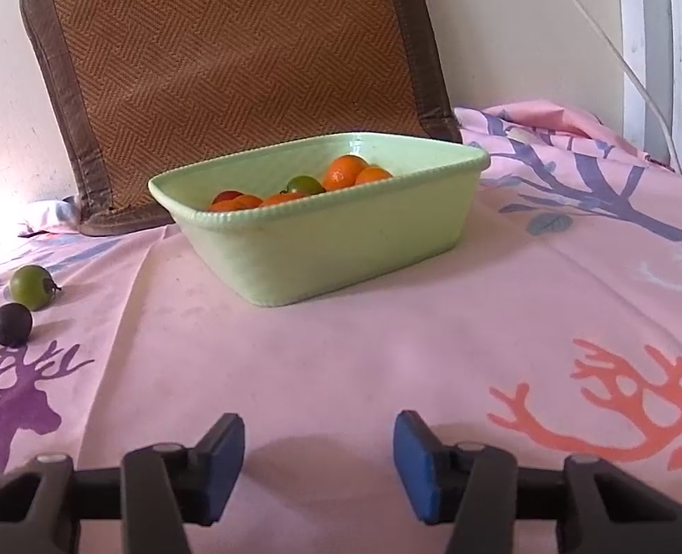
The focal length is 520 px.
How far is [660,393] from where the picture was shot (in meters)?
0.164

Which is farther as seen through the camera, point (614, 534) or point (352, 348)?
point (352, 348)

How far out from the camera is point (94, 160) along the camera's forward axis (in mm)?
489

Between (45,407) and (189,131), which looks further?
(189,131)

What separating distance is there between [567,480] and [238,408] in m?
0.132

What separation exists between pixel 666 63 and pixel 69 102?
2.169 feet

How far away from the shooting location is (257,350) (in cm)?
22.1

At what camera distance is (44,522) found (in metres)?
0.060

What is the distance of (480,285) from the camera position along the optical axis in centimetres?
25.1

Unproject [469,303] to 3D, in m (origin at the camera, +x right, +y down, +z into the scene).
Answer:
(0.059, 0.012, 0.237)

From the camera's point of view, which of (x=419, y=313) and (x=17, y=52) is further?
(x=17, y=52)

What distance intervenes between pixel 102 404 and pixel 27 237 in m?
0.383

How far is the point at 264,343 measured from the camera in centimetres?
22.5

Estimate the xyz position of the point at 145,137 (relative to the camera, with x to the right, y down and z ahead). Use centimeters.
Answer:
(-19.4, -14.2, 48.6)

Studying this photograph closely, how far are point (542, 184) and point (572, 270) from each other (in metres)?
0.170

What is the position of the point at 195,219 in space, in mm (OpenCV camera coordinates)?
(-63, -26, 223)

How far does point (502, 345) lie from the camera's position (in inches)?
8.03

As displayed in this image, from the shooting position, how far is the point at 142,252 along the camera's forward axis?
0.356m

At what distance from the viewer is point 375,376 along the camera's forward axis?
196 mm

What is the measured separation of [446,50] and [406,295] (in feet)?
1.200

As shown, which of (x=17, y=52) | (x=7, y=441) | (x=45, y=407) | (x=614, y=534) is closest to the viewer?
(x=614, y=534)

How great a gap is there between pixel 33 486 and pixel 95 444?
0.105 meters

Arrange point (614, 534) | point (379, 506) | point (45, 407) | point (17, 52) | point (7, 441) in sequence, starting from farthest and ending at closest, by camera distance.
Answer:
point (17, 52) > point (45, 407) > point (7, 441) > point (379, 506) > point (614, 534)
